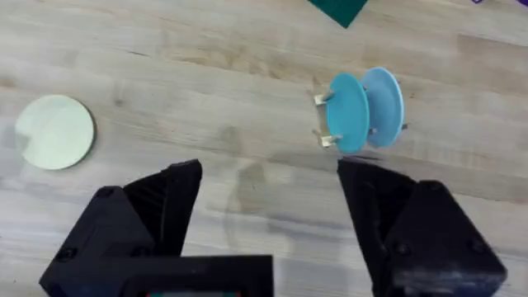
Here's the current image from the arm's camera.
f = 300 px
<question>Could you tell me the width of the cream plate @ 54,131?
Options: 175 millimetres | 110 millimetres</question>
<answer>110 millimetres</answer>
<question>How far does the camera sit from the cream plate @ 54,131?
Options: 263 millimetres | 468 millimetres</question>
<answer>468 millimetres</answer>
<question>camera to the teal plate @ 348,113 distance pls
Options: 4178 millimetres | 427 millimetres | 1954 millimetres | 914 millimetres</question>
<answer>427 millimetres</answer>
